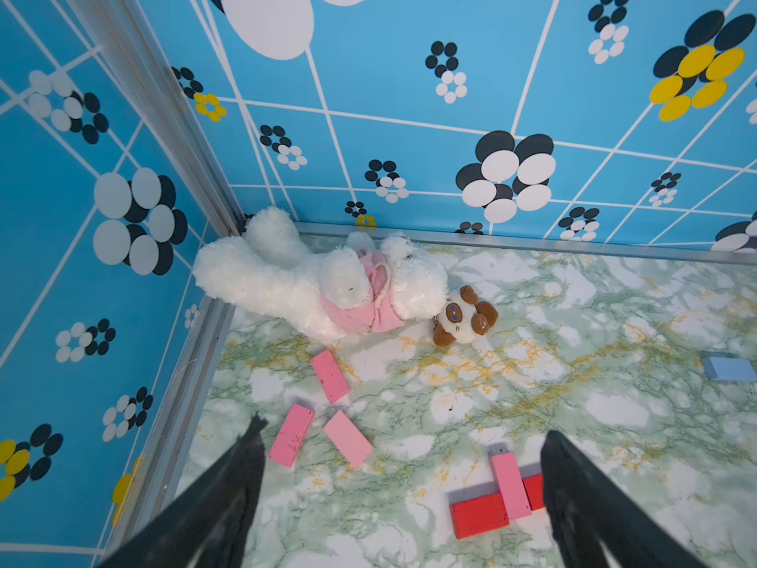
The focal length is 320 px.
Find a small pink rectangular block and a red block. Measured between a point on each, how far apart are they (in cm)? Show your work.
Small pink rectangular block: at (298, 421), depth ≈ 39.1 cm
Red block: at (478, 515), depth ≈ 36.0 cm
Gap in the image plane ≈ 23.0 cm
Depth gap = 39.1 − 36.0 = 3.1 cm
Straight-line distance = √(gap in the image plane² + depth gap²) = √(23.0² + 3.1²) = 23.2 cm
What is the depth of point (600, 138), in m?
0.44
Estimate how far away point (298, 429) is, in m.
0.39
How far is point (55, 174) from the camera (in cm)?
28.2
